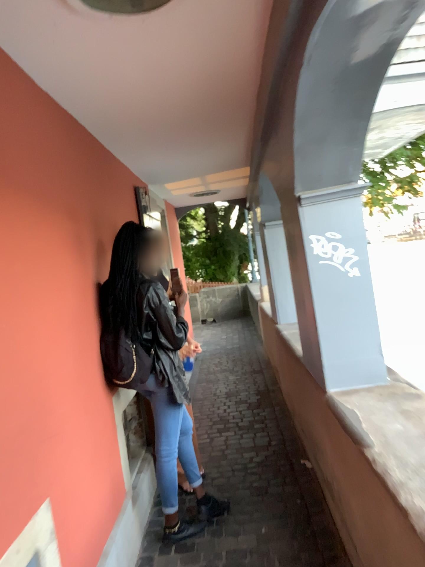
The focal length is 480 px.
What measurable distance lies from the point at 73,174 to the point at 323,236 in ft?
3.85

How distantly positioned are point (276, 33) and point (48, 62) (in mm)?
846

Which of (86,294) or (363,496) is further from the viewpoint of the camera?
(86,294)

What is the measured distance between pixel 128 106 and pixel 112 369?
1260 mm

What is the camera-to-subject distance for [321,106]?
174cm

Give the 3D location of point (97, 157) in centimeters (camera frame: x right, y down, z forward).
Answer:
(-65, -69, 272)

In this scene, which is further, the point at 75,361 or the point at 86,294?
the point at 86,294

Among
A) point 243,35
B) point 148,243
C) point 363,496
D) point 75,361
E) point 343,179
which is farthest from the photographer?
point 148,243

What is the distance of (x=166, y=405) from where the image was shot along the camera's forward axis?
236 centimetres

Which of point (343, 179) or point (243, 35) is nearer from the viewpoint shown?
point (243, 35)

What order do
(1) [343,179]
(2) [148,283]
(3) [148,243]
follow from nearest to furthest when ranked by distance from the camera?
(1) [343,179] → (2) [148,283] → (3) [148,243]

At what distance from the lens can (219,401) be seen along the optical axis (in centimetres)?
462

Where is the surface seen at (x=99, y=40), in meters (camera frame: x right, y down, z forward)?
(-0.38, -0.81, 1.62)

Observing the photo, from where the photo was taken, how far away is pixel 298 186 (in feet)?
7.40

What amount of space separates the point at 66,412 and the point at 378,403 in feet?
4.03

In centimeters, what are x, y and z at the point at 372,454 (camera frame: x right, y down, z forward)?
(52, 58, 156)

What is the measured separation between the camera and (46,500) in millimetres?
1431

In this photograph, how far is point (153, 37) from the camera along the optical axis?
167 cm

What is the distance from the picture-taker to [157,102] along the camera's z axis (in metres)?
2.30

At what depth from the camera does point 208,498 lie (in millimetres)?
2764

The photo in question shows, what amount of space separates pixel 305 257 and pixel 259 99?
3.01ft

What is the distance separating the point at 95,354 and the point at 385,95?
2.16 metres

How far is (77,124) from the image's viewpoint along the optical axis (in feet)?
7.91
